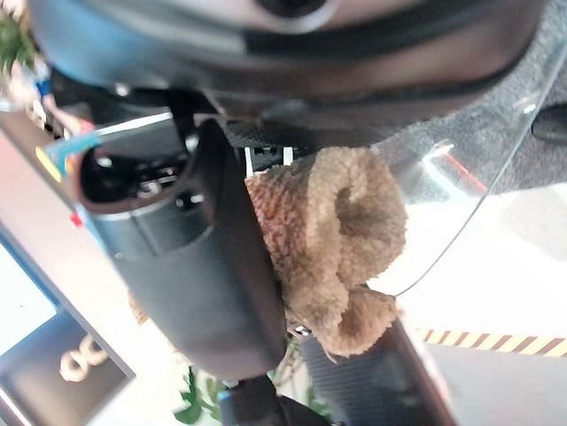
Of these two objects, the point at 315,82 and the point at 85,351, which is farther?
the point at 85,351

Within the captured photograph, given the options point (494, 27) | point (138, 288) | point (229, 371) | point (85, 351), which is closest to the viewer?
point (494, 27)

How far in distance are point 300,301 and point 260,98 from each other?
5.9 centimetres

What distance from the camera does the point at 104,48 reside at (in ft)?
0.143

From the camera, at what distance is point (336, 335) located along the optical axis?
3.36 inches

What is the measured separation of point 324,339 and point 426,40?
0.081 metres

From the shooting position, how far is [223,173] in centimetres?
6.3

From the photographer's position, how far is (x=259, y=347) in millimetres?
85

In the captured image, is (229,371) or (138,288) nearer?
(138,288)

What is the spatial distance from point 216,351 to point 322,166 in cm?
6.5

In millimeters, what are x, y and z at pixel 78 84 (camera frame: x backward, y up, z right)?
(-50, 26, -39)

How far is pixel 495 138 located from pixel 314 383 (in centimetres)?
64.4

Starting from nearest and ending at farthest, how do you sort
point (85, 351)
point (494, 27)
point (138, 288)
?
point (494, 27) < point (138, 288) < point (85, 351)

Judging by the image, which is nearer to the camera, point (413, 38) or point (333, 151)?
point (413, 38)

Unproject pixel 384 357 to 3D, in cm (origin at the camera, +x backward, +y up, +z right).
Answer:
(-15.7, -8.0, 6.0)

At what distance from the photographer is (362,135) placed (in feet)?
0.233

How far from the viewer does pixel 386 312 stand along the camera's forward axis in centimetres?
8.7

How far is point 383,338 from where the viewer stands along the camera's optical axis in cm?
15.9

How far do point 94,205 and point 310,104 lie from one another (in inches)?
1.91

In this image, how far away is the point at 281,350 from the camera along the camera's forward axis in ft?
0.306

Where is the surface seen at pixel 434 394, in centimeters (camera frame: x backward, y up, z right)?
(-15.6, -10.2, 8.9)

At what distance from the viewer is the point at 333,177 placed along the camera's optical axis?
7.4 centimetres

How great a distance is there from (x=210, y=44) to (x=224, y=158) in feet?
0.080
